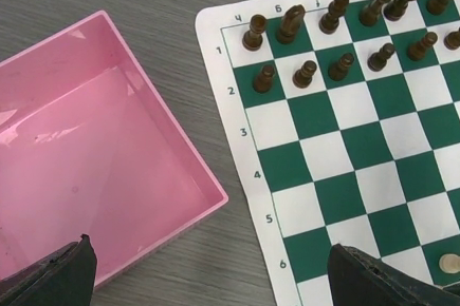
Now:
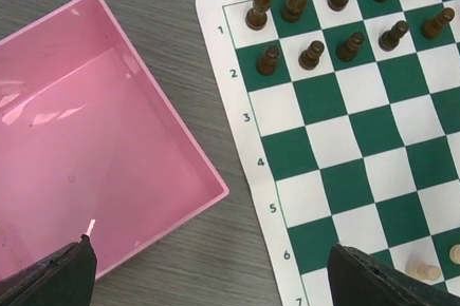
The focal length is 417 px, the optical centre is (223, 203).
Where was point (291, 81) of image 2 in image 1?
[285, 99]
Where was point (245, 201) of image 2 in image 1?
[243, 211]
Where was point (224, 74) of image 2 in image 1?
[222, 91]
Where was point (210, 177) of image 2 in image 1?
[210, 186]
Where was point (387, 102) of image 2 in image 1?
[377, 119]
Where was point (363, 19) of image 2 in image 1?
[352, 41]
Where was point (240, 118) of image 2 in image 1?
[237, 133]
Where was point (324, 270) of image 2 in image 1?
[319, 277]
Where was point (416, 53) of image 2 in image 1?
[402, 73]
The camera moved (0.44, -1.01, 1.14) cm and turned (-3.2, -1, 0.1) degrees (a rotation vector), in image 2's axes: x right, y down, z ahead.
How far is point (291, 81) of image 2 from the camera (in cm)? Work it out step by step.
Match in image 1: (285, 99)
Lens distortion: small
Corrected for the turn = (285, 99) rotated by (3.2, 1, -0.1) degrees = (293, 73)
Disparity in y = 73 − 81 = -8 px, too small to triangulate
Depth by eye ≈ 32.9 cm
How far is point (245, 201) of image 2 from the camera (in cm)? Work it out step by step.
Match in image 1: (243, 211)
Lens distortion: small
Corrected for the turn = (243, 211) rotated by (3.2, 1, -0.1) degrees = (250, 188)
Disparity in y = 188 − 201 = -13 px
Pixels from centre = 188 − 203 = -15 px
Depth = (focal length × move down − pixels from centre × move ahead) / disparity = (417 × (-1.01) − (-15) × 1.14) / (-13) = (-421.17 − (-17.1)) / (-13) = -404.07 / (-13) = 31.1 cm
